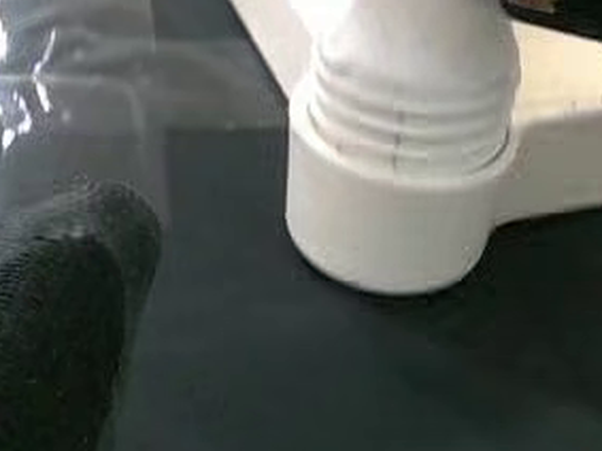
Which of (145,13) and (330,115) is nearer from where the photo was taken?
(330,115)

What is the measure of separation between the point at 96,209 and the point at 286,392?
0.127 m

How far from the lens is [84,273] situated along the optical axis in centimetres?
8.3

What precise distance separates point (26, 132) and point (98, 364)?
8.34 inches

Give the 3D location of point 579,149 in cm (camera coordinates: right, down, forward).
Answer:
(7.9, -2.1, 24.1)

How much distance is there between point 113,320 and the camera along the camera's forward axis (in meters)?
0.087

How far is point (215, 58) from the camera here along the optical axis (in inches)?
12.78

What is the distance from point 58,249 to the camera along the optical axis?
82mm

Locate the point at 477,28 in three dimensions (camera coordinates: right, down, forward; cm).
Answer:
(3.9, -4.4, 18.8)

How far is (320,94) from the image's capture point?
217 mm

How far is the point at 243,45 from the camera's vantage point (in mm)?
333

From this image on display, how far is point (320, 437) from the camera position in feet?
0.662

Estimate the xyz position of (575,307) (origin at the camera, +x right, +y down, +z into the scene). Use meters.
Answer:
(0.076, 0.023, 0.239)

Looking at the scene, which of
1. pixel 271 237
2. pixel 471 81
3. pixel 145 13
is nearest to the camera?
pixel 471 81

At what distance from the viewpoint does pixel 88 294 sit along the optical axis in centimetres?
8.3

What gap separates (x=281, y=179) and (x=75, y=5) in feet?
0.448

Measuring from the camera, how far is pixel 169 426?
201mm

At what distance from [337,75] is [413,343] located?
0.072 m

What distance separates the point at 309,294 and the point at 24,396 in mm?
164

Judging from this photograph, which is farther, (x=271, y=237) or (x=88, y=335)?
(x=271, y=237)

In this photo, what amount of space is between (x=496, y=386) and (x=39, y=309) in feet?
0.526

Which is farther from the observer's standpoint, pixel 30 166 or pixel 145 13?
pixel 145 13

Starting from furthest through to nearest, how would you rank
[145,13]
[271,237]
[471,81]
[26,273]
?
1. [145,13]
2. [271,237]
3. [471,81]
4. [26,273]
